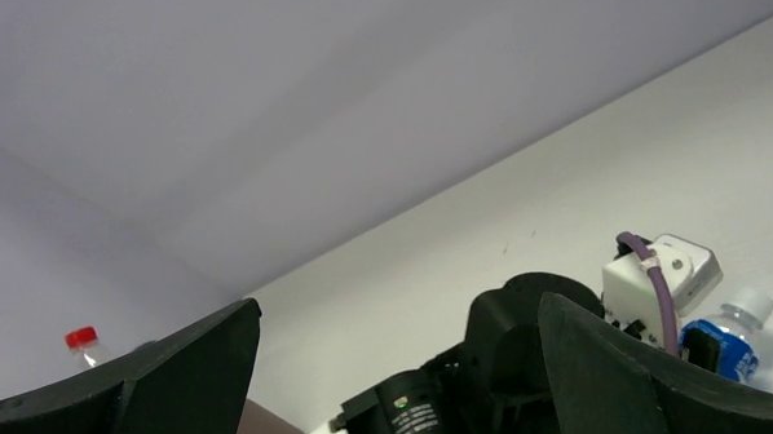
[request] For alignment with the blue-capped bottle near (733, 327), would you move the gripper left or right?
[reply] right
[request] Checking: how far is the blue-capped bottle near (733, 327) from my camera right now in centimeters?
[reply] roughly 41.3 cm
